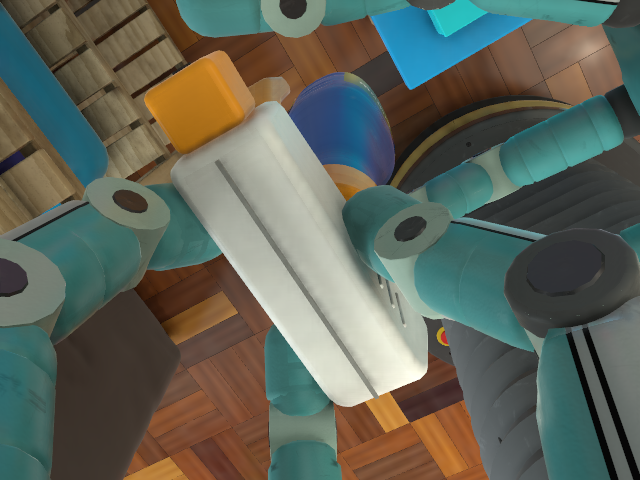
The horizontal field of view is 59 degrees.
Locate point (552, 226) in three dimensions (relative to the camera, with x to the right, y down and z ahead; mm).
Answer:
(282, -16, 685)

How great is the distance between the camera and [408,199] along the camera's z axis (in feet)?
0.389

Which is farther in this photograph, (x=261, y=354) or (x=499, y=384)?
(x=261, y=354)

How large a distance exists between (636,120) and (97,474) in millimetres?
1017

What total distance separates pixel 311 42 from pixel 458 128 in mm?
378

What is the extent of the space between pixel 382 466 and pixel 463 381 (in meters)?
1.110

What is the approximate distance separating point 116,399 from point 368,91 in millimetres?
1004

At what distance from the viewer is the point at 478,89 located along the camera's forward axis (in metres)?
1.190

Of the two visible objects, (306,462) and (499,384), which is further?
(499,384)

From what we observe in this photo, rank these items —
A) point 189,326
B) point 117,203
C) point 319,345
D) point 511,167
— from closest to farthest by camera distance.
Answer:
point 117,203, point 319,345, point 511,167, point 189,326

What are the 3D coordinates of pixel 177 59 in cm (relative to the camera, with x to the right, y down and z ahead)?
(-25.3, -32.1, 100.5)

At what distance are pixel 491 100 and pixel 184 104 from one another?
1089 millimetres

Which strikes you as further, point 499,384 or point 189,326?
point 189,326

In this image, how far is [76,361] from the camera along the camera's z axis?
104.5 cm

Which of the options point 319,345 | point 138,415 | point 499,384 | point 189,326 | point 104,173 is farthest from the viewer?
point 189,326

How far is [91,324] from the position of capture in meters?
1.130

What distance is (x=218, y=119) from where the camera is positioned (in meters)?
0.108

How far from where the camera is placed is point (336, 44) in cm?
117.1

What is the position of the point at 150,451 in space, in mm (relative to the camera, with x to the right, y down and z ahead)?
(-482, 601, 1607)

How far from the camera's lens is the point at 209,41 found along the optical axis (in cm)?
118.1

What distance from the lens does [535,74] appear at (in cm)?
117.3

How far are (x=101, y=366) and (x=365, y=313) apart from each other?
1092mm

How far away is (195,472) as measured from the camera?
64.08 inches
